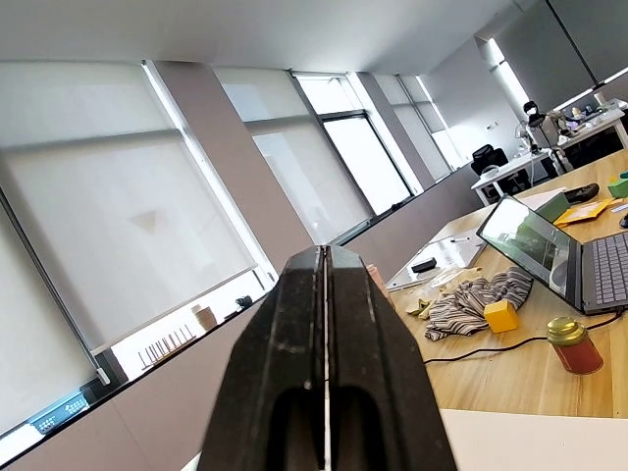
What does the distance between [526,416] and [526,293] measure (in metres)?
0.37

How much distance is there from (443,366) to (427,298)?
1.150ft

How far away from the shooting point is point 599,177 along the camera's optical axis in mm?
1112

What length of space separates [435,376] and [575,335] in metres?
0.26

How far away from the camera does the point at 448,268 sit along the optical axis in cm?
108.6

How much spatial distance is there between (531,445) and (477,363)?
22.1 cm

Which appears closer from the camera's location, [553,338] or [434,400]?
[434,400]

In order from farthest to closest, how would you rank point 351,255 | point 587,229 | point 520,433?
point 587,229 → point 520,433 → point 351,255

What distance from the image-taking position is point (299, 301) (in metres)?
0.07

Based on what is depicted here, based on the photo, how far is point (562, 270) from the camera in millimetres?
641

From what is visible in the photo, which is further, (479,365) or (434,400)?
(479,365)

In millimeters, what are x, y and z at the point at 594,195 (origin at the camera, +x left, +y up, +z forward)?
(-909, 163, 984)

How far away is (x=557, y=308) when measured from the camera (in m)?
0.59

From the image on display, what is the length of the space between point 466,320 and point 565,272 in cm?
22.6

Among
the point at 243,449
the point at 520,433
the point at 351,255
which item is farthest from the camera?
the point at 520,433

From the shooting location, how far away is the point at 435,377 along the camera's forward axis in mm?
607

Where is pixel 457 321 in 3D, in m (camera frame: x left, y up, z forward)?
(-0.330, -0.183, 0.717)

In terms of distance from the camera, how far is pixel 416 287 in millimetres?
1137

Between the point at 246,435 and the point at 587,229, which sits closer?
the point at 246,435

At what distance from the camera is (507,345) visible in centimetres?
57.2

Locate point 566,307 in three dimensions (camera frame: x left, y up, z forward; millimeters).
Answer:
(-479, -122, 579)

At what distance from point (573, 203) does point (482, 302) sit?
65.4 cm

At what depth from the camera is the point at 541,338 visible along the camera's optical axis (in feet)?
1.77
